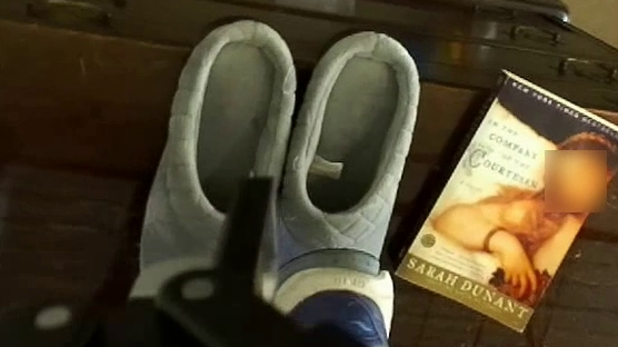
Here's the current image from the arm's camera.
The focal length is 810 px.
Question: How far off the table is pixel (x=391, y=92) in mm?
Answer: 30 mm

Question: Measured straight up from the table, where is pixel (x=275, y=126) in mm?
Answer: 43 mm

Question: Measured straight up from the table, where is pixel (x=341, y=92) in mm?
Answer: 28 mm

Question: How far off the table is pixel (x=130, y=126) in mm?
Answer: 0 mm

